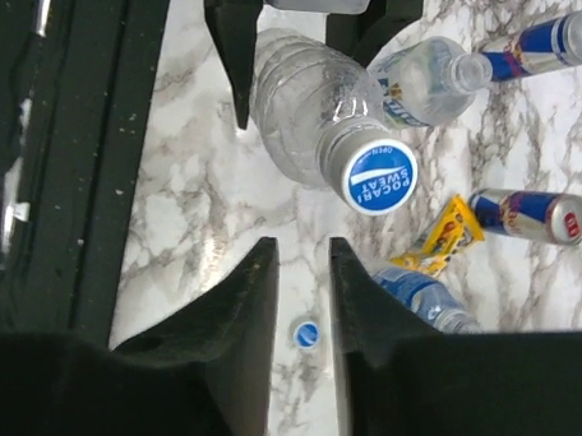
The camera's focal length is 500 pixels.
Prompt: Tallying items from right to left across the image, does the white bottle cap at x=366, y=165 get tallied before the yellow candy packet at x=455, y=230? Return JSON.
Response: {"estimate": "no"}

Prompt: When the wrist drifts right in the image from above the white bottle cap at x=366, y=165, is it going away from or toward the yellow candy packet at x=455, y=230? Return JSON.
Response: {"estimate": "toward"}

